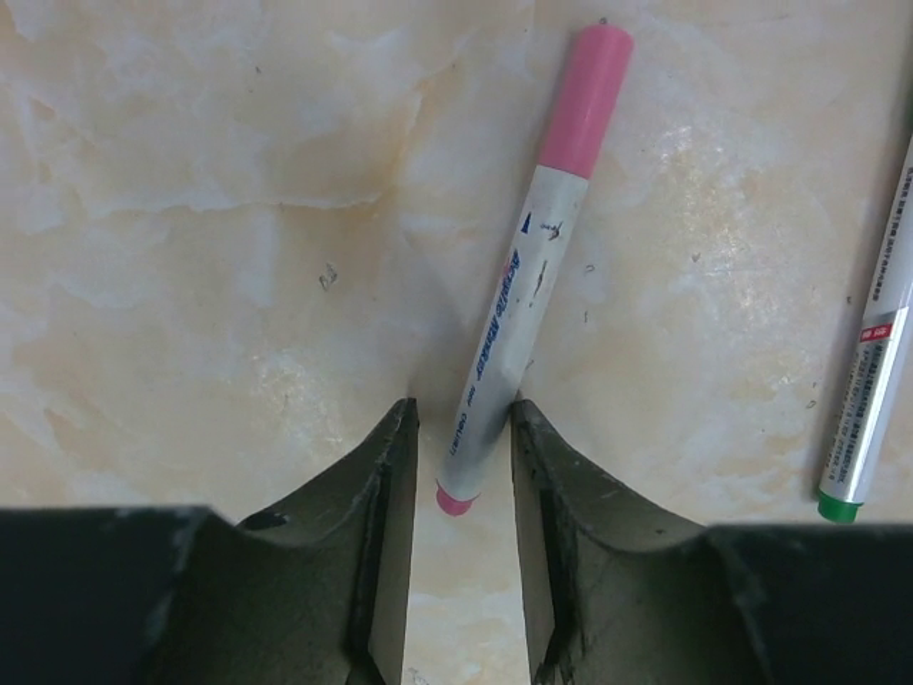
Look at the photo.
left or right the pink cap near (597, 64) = right
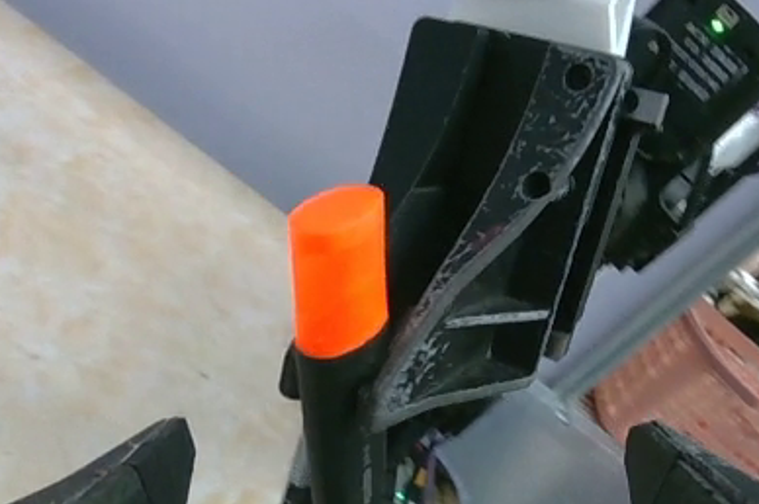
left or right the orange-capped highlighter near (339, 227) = left
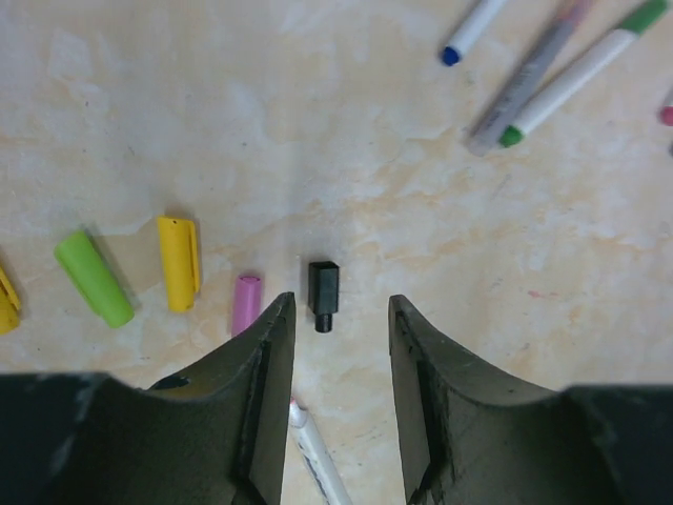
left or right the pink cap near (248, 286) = left
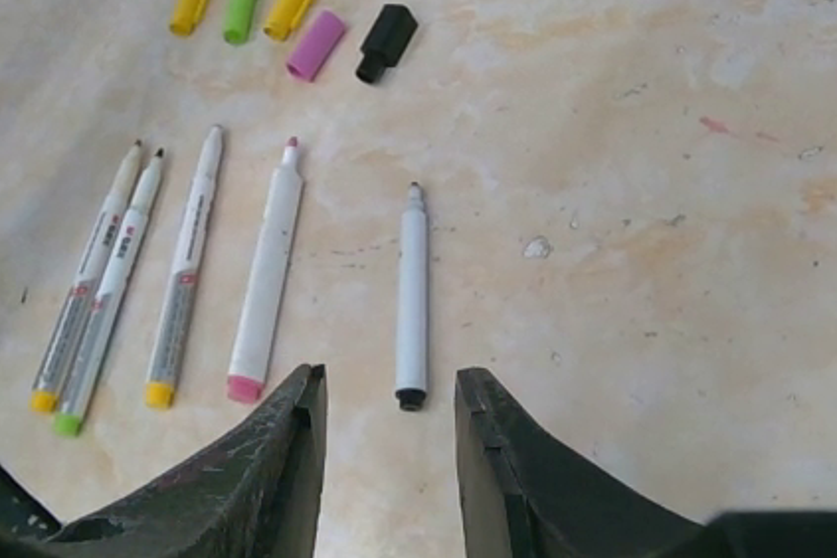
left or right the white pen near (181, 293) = left
